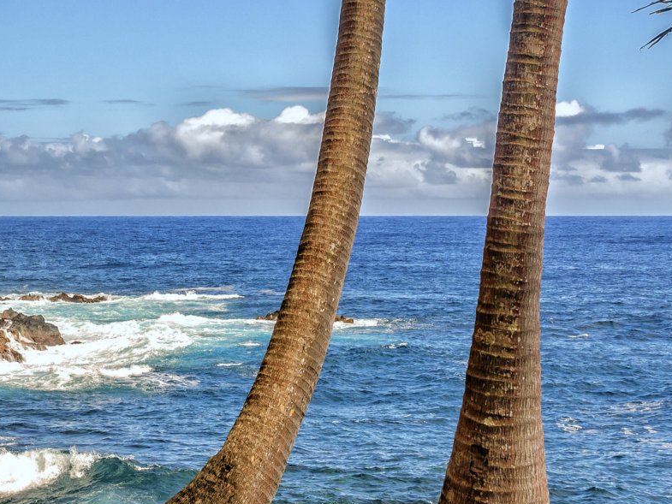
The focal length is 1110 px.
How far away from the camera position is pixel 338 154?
784 cm

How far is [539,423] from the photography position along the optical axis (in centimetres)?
670

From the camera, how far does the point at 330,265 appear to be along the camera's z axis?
780cm

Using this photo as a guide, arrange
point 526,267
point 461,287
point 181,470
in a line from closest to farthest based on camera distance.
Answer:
point 526,267 < point 181,470 < point 461,287

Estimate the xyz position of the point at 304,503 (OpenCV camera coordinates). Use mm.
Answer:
(-554, 4024, 18414)

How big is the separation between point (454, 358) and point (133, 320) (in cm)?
1489

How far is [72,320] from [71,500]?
2880 cm

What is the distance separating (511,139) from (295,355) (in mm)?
2200

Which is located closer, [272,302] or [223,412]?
[223,412]

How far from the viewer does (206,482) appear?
304 inches

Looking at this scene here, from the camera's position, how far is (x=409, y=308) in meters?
57.0

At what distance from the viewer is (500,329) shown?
21.7ft

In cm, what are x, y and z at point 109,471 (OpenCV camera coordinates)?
(-392, 380, 1924)

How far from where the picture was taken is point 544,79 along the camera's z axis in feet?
22.1

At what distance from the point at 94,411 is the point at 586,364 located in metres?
18.3

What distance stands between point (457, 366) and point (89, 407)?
45.8 feet

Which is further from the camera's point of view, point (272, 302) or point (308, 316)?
point (272, 302)

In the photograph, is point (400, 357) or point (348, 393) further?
point (400, 357)

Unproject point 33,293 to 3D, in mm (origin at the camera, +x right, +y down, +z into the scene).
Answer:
(-16132, 2329, 58432)

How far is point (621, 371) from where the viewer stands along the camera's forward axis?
36.7m

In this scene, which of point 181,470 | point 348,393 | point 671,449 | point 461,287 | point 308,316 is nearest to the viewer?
point 308,316

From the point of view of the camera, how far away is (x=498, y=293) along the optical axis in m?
6.63

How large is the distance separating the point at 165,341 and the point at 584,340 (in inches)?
643
